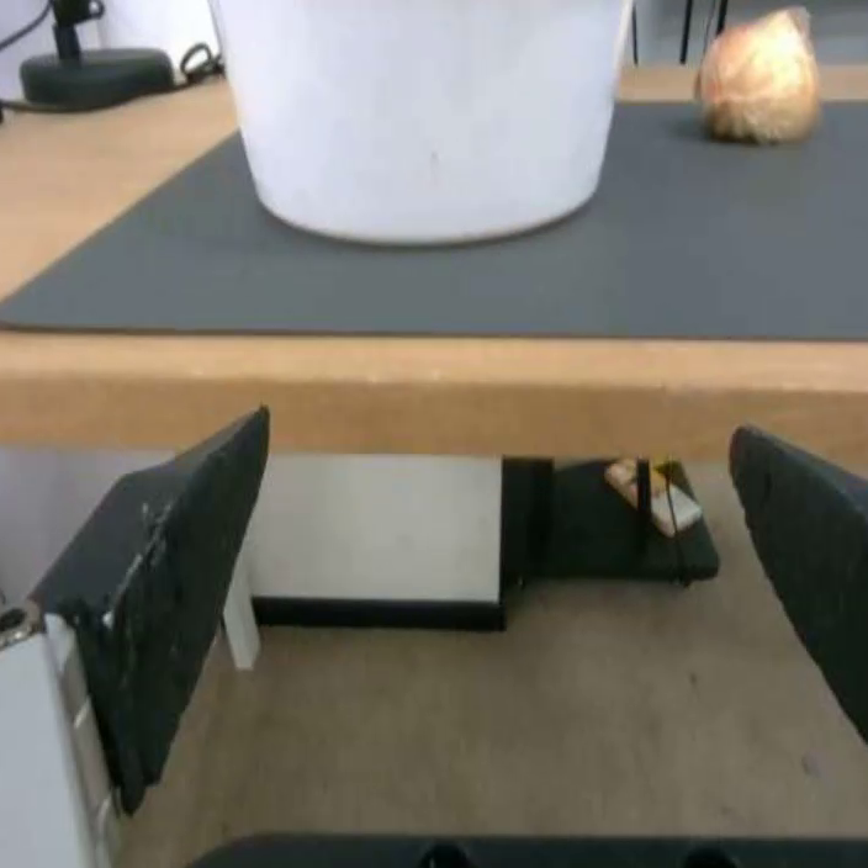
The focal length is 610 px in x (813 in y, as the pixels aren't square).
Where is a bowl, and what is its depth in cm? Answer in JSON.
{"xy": [421, 112], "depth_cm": 25.1}
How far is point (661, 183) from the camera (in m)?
0.364
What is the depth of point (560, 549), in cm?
123.7
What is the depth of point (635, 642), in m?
1.141
